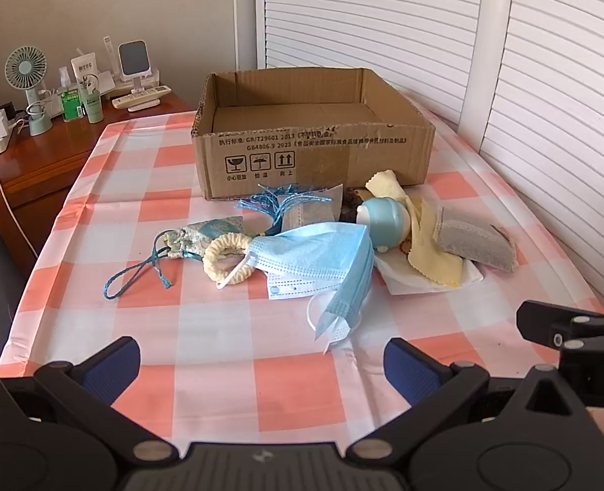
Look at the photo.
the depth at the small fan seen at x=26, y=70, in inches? 22.7
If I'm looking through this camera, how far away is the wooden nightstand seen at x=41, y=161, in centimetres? 56.2
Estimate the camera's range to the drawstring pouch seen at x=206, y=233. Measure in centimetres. 31.2
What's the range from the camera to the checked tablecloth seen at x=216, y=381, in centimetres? 23.4
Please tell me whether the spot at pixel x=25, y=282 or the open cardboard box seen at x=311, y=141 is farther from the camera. spot at pixel x=25, y=282
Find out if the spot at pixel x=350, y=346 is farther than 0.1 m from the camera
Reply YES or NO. YES.
